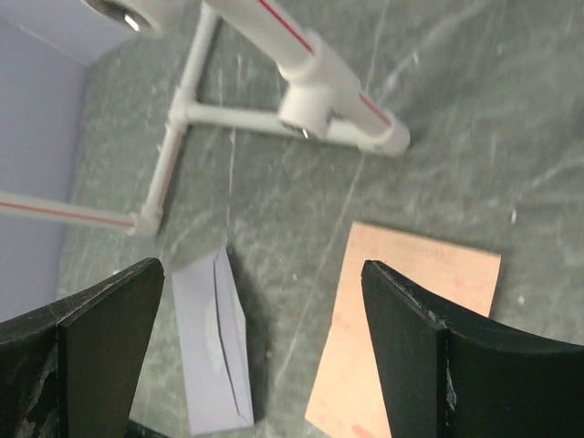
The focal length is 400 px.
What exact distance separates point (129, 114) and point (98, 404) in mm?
749

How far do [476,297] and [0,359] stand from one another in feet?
1.122

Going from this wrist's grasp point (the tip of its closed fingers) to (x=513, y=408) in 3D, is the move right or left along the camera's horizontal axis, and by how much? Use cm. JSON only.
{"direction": "right", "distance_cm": 4.4}

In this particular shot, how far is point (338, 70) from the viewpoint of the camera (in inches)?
10.52

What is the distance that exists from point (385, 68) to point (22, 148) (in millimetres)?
765

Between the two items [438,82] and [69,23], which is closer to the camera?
[438,82]

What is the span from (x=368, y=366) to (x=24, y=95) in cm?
87.6

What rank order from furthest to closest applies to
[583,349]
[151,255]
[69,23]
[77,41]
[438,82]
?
[77,41] → [69,23] → [151,255] → [438,82] → [583,349]

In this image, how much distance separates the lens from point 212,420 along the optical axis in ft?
1.611

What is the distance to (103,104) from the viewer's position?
2.704 ft

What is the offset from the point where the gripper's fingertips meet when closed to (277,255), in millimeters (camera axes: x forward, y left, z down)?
(326, 6, 26)

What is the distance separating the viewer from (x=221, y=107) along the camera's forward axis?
23.07 inches

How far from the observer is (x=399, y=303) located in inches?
4.09

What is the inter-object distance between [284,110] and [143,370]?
49.4 centimetres

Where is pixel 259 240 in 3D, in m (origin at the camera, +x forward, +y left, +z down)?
(0.496, 0.041, 0.027)

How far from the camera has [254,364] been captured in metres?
0.469

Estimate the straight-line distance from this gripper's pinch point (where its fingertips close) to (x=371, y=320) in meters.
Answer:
0.044

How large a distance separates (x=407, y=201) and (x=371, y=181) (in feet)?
0.149

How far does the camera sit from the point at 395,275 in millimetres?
124

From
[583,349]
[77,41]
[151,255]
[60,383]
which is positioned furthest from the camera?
[77,41]

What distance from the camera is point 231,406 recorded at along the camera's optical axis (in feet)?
1.558

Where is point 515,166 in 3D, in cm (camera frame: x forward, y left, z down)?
(34.0, -18.8, -4.4)

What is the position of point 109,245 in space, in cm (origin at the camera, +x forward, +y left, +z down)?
(71.2, 33.6, 4.9)

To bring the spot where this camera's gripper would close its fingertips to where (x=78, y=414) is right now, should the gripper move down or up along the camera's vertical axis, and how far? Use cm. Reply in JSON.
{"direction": "down", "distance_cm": 2.6}

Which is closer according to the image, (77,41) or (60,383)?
(60,383)

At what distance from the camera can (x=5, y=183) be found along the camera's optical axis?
0.774 meters

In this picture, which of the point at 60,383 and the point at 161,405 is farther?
the point at 161,405
